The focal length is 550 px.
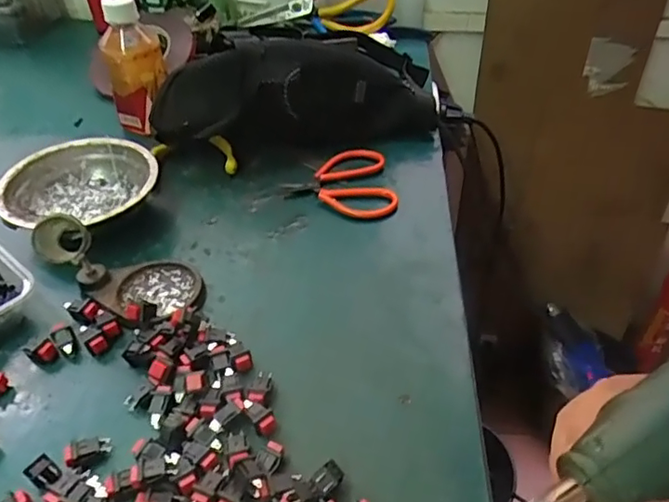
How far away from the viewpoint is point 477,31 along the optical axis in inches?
28.06

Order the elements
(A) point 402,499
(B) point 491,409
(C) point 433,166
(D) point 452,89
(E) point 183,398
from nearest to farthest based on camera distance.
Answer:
1. (A) point 402,499
2. (E) point 183,398
3. (C) point 433,166
4. (D) point 452,89
5. (B) point 491,409

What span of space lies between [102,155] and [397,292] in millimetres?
304

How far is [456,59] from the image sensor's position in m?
0.75

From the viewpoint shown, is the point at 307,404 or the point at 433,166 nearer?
the point at 307,404

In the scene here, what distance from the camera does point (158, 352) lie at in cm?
38.7

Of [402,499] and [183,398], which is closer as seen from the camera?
[402,499]

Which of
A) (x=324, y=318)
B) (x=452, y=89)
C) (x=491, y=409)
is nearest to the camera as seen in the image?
(x=324, y=318)

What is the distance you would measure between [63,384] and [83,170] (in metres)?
0.22

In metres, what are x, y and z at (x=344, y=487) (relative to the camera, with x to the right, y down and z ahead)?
(0.006, 0.140, 0.327)

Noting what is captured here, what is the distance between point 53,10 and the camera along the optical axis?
0.78 m

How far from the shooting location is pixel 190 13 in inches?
27.74

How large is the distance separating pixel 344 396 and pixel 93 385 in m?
0.17

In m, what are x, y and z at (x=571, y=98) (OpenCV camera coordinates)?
(0.331, -0.213, 0.748)

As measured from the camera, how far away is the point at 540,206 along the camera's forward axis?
0.90 m

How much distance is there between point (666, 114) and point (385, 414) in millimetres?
677

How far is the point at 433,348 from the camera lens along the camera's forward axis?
0.40m

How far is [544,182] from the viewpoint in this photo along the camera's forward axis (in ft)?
2.86

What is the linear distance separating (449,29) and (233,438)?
58.1 centimetres

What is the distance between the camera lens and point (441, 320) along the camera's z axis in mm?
415

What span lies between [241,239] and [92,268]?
0.386ft

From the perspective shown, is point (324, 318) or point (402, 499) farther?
point (324, 318)

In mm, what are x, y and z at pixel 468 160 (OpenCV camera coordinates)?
(201, -136, 814)
